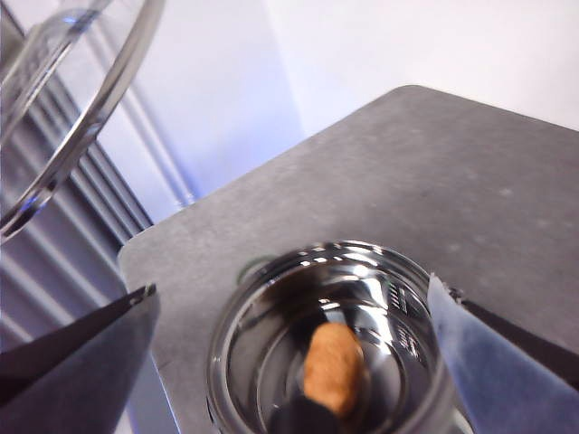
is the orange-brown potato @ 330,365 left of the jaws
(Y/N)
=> N
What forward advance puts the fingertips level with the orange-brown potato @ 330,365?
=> 19.7 centimeters
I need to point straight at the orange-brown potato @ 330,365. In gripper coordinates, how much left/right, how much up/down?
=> 3.3 centimeters right, 20.3 centimeters down
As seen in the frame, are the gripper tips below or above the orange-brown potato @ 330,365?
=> above
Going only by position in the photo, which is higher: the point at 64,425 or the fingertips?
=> the fingertips
